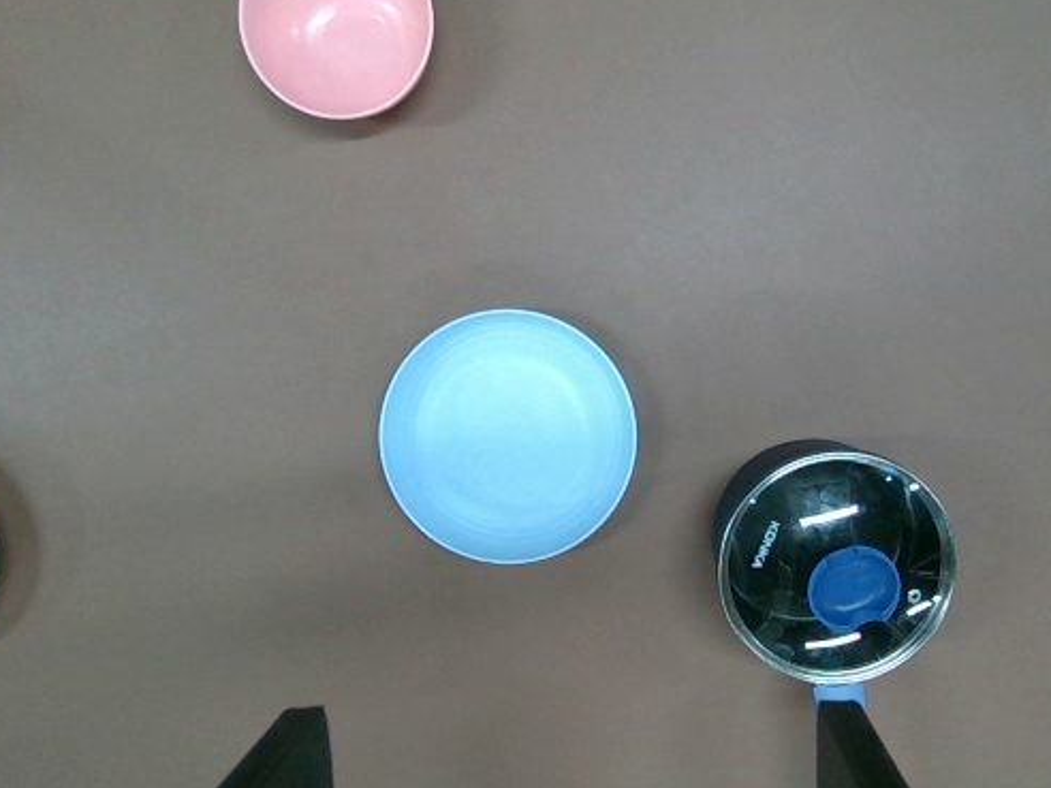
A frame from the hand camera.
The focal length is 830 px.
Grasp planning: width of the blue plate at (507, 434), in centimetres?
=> 19.8
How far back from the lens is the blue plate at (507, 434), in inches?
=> 26.1
